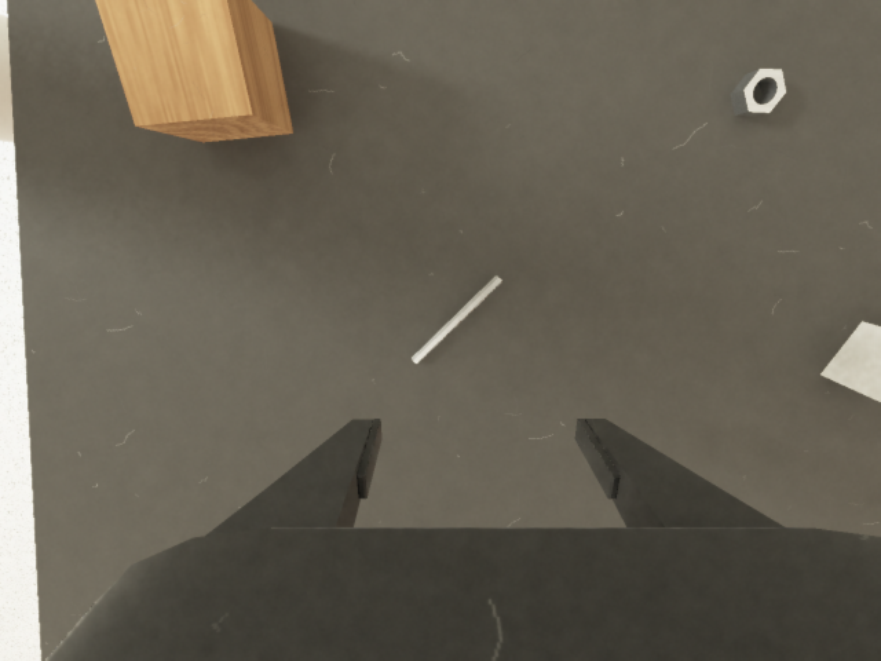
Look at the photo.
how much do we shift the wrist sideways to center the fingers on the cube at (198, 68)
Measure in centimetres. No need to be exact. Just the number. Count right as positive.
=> -8
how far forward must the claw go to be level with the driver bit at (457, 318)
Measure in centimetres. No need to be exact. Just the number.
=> 6
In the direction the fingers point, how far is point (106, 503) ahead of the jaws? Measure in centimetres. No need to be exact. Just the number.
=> 6
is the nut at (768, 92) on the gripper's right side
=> Yes.
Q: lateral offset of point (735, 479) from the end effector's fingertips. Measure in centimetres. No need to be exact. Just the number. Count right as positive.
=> 14
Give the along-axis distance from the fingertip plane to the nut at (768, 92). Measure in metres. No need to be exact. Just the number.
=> 0.06
